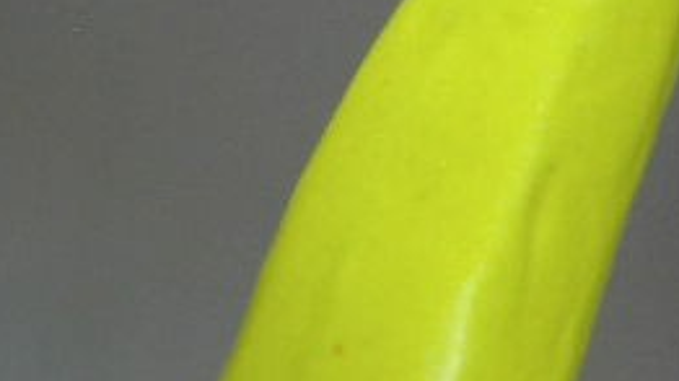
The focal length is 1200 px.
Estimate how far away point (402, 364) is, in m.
0.118
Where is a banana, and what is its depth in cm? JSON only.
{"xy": [405, 366], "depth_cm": 11.8}
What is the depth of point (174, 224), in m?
0.493
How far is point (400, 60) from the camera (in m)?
0.140
